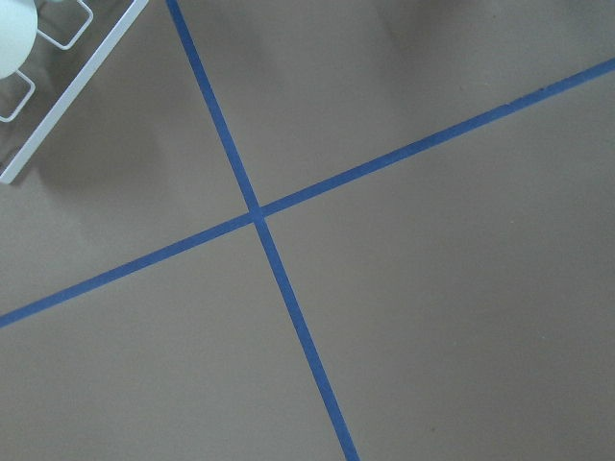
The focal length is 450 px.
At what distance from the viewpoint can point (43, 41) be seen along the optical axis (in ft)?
1.371

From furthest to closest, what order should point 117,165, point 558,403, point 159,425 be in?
point 117,165 > point 159,425 > point 558,403

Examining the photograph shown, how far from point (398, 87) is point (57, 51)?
1.043 ft

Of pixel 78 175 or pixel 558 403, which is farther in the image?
pixel 78 175

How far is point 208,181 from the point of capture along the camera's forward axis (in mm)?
397

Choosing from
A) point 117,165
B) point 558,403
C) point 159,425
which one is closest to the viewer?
point 558,403

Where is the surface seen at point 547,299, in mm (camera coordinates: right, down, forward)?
(193, 53, 360)

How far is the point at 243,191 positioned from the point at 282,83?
0.104 meters

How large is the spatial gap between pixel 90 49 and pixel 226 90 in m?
0.136

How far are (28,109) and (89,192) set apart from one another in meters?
0.103

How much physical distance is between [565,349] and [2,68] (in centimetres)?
49.4

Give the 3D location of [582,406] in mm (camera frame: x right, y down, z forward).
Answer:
(216, 137, 350)

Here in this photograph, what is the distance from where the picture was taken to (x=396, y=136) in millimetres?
385

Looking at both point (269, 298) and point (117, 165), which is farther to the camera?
point (117, 165)

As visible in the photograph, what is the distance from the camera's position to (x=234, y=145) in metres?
0.397

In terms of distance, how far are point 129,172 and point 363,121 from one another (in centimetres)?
21.5

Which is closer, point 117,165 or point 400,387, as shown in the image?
point 400,387

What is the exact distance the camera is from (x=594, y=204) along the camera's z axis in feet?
1.194

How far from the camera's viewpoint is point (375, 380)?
366 millimetres

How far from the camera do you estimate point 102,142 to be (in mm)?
410

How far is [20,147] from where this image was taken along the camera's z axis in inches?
16.38

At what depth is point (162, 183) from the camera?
40.1 centimetres

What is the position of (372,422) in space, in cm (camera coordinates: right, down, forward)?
(5.2, 15.4, 36.3)
